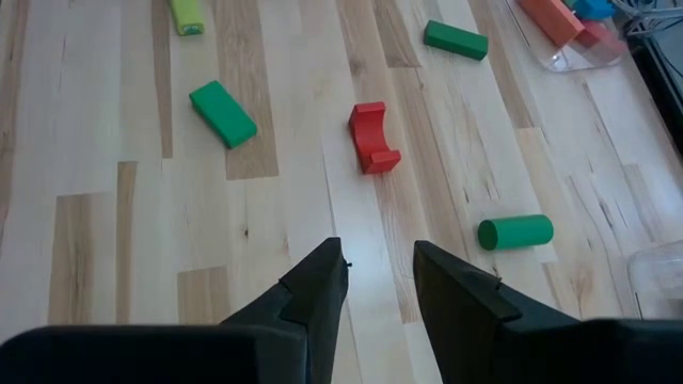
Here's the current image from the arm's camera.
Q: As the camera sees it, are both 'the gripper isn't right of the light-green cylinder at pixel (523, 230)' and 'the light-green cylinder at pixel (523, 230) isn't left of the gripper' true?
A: Yes
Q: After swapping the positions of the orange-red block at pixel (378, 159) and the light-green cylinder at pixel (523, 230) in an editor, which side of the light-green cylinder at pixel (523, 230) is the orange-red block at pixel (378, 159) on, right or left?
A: Right
